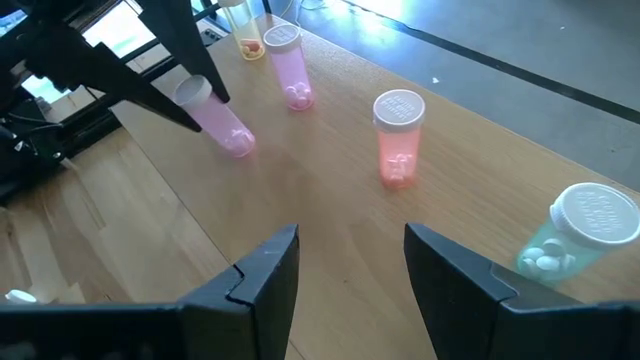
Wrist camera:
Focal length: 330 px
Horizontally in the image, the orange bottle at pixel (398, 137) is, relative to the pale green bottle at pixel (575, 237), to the left.
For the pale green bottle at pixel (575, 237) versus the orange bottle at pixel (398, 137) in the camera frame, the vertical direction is down.
